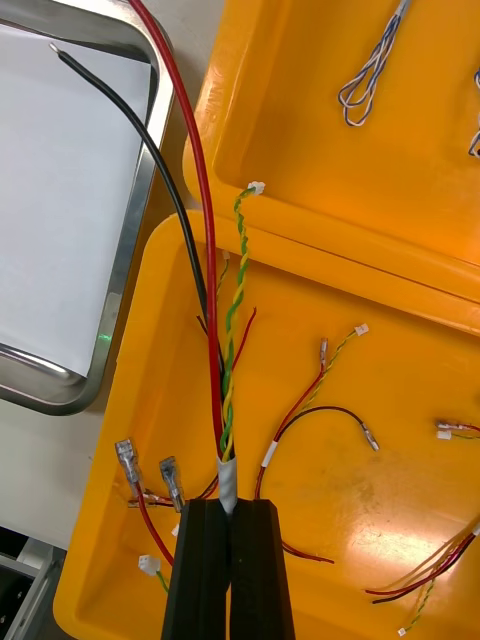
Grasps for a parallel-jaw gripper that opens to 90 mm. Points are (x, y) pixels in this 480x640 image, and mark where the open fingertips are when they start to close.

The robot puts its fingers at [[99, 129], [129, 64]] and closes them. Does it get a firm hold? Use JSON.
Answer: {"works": true}

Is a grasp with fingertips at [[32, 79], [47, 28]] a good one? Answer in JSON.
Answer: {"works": false, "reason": "misses"}

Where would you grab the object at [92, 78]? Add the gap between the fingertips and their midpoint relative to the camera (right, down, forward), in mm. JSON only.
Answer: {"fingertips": [[88, 105], [112, 65]], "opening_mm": 28, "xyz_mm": [-80, -143, 239]}

